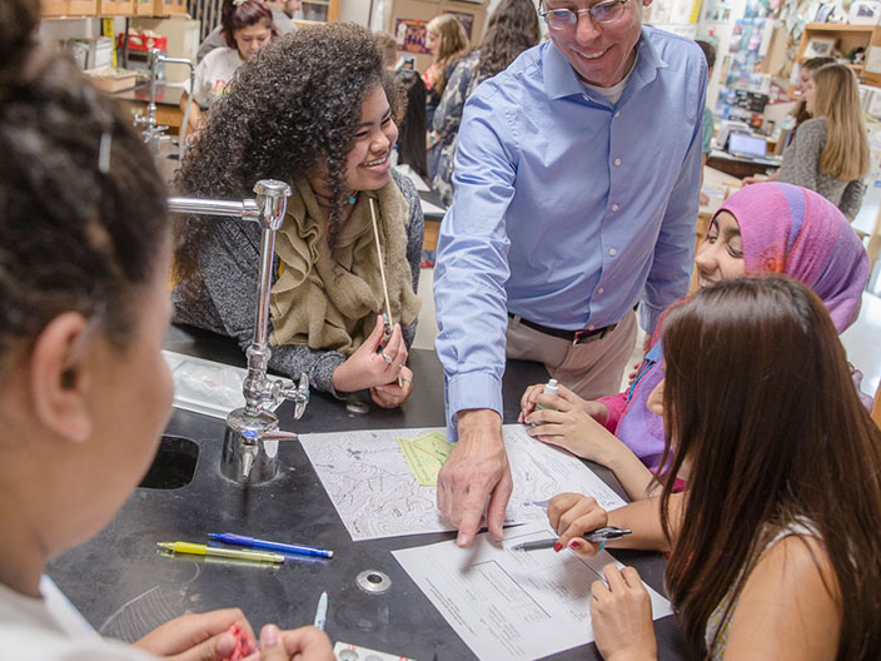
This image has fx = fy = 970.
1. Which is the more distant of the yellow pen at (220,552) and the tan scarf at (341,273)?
tan scarf
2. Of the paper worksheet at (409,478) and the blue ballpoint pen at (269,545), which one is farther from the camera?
paper worksheet
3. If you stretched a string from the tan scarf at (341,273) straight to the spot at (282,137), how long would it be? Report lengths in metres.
0.22
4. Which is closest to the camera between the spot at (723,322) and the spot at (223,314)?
spot at (723,322)
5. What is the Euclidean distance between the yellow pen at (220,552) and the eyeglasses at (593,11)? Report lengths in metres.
0.95
